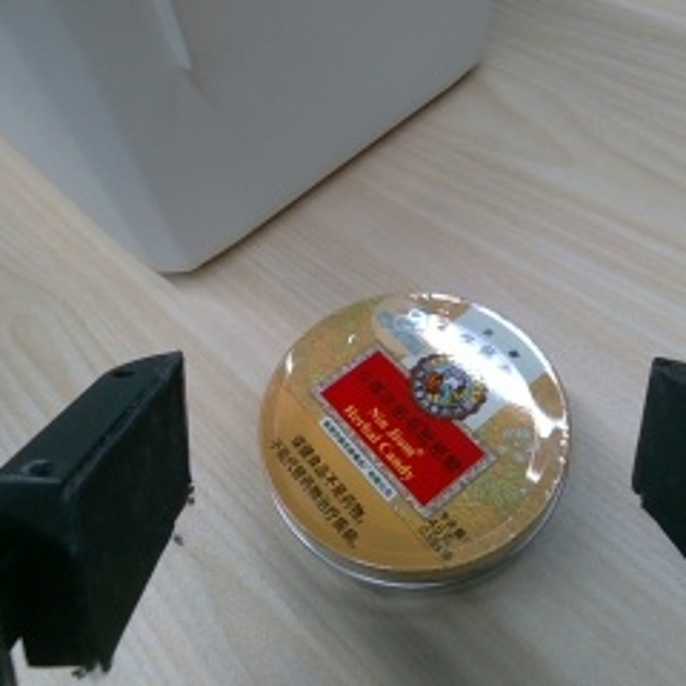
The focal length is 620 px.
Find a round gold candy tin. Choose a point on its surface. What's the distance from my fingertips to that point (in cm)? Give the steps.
Where the fingertips would meet: at (399, 379), depth ≈ 11.2 cm
Round gold candy tin: at (415, 421), depth ≈ 14.1 cm
Forward = object depth - fingertip depth = 14.1 - 11.2 = 2.9 cm
Right of the fingertips ≈ 0.6 cm
Down from the fingertips ≈ 1.1 cm
Total distance = sqrt(forward^2 + right^2 + down^2) = sqrt(2.9^2 + 0.6^2 + 1.1^2) = 3.2 cm
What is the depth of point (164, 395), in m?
0.089
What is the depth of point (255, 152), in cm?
18.1
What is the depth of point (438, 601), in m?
0.141
